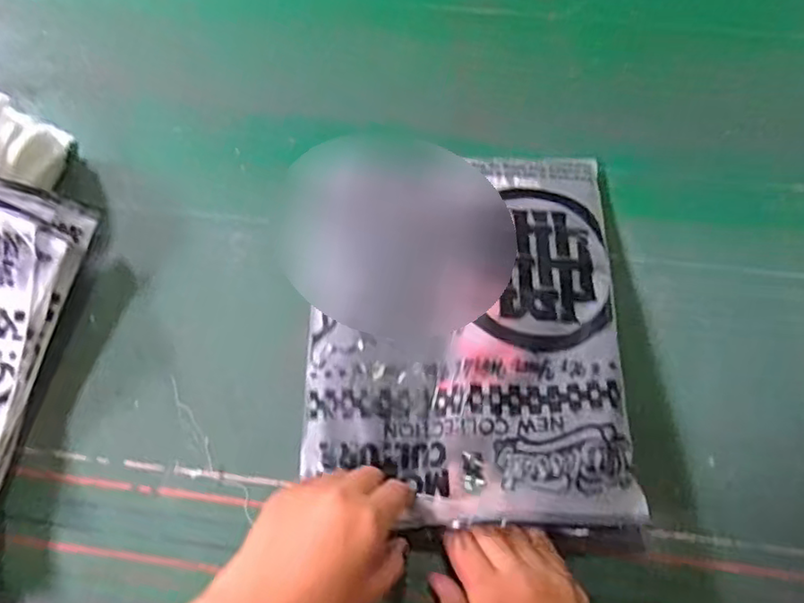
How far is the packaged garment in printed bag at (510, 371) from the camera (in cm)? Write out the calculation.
Opposite edges: (473, 158), (473, 523)
Actual size ≈ 28.2 cm
Size in the image = 523 - 158 = 365 px
Focal length ≈ 650 px
Depth = focal length * actual size / size in the image = 650 * 28.2 / 365 = 50.2 cm
